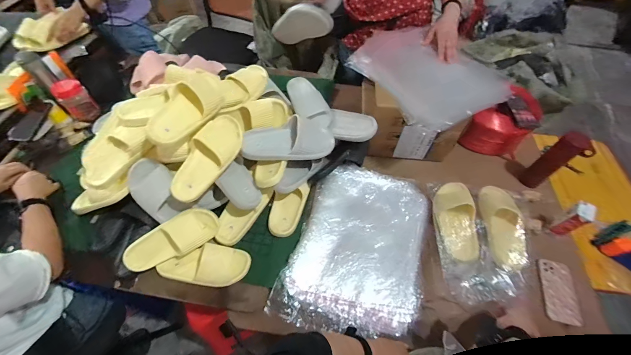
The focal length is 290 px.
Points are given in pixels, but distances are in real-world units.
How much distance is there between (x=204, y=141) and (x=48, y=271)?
0.474 metres

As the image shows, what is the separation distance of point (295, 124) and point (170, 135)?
32.3 centimetres

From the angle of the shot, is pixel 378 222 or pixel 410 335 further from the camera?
pixel 378 222

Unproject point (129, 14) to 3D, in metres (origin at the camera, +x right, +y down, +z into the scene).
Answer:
(-0.744, -0.649, 1.139)

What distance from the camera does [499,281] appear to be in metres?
0.701

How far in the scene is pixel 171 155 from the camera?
2.477 feet

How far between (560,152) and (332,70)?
0.840 meters

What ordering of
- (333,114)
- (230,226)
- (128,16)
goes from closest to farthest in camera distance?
(230,226)
(333,114)
(128,16)

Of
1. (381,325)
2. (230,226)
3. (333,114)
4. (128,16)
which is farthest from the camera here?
(128,16)

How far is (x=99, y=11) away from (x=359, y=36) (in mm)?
999

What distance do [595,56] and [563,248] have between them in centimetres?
207.1

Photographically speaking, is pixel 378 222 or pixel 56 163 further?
pixel 56 163

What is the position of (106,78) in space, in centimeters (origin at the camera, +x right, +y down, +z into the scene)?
(-80.3, -38.0, 109.8)

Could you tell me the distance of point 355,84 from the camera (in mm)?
1245

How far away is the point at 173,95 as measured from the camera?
0.742 m

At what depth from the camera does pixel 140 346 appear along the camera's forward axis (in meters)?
1.123

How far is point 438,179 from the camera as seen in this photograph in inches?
36.97

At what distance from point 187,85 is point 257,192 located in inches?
12.64

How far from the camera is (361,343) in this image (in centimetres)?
50.7

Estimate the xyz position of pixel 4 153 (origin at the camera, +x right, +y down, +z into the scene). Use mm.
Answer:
(-979, -75, 899)

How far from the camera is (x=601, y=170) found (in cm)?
95.9

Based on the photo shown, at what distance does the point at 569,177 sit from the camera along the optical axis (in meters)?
0.947

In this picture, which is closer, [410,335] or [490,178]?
[410,335]
